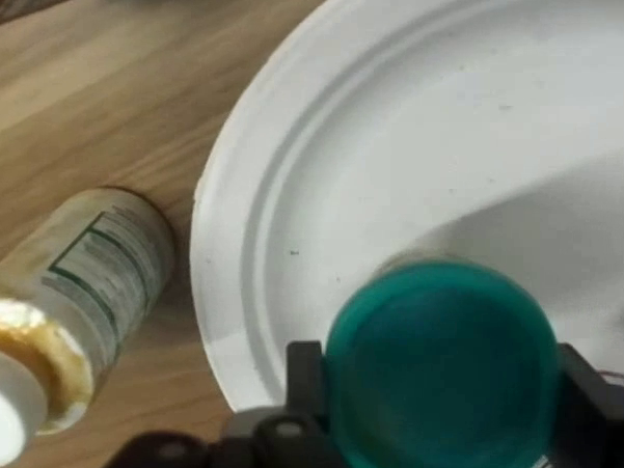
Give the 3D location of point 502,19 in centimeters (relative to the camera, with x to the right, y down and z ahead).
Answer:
(4.7, -5.4, 19.6)

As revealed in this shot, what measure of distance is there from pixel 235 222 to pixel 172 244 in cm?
3.3

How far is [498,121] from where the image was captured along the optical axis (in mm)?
216

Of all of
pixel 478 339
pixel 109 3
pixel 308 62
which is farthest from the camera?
pixel 109 3

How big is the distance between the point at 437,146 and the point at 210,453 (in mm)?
127

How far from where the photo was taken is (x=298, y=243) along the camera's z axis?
23.8cm

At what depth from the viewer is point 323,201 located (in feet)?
0.76

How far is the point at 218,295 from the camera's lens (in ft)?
0.76

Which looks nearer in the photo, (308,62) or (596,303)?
(308,62)

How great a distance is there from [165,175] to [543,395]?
0.14 meters

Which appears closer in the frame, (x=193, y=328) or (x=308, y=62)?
(x=308, y=62)

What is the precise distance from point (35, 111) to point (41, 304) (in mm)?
83

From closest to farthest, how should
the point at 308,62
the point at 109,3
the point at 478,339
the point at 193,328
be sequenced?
1. the point at 478,339
2. the point at 308,62
3. the point at 109,3
4. the point at 193,328

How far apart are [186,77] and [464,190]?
88mm

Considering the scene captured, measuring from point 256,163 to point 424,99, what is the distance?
0.05 meters

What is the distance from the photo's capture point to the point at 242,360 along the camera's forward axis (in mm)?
242

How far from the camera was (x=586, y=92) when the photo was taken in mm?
209

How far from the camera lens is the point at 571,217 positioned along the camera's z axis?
0.23 meters

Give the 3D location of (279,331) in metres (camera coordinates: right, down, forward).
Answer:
(-0.011, 0.032, 0.247)

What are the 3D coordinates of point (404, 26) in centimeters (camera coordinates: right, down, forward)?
(2.2, -5.0, 19.1)

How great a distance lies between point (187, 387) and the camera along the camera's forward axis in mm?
274

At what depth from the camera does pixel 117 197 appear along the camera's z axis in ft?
0.77
